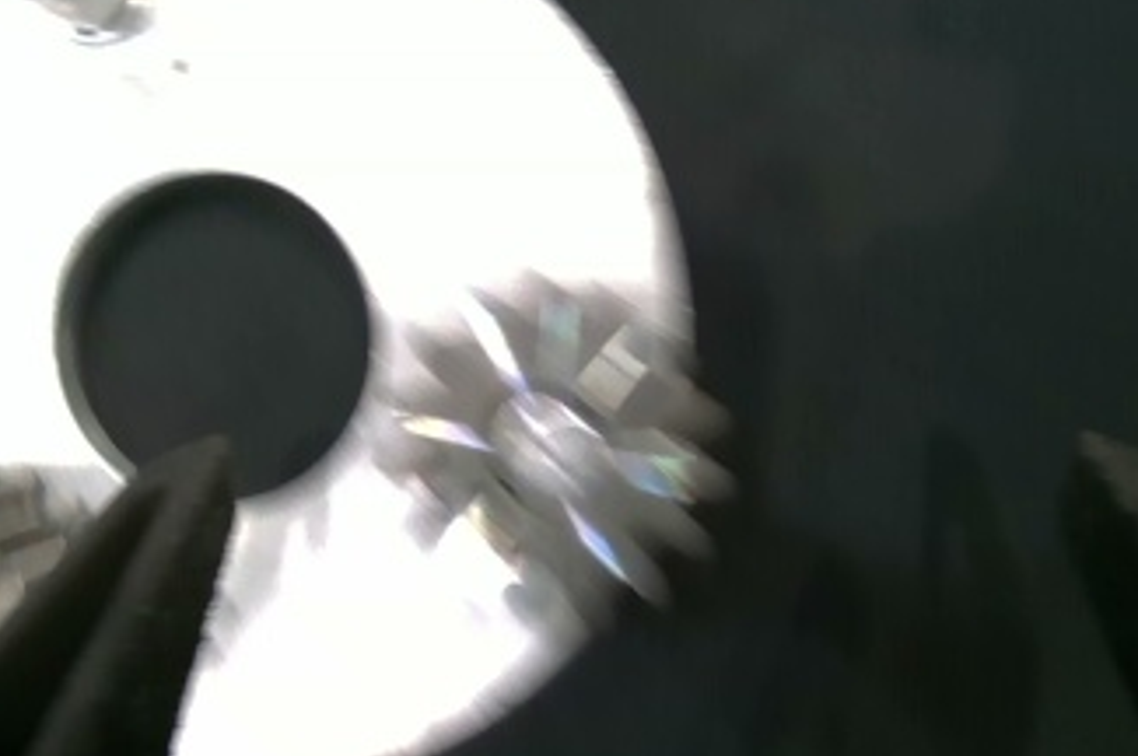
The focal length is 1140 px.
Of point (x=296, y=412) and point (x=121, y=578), point (x=121, y=578) is higher.
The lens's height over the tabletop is 17.7 cm.
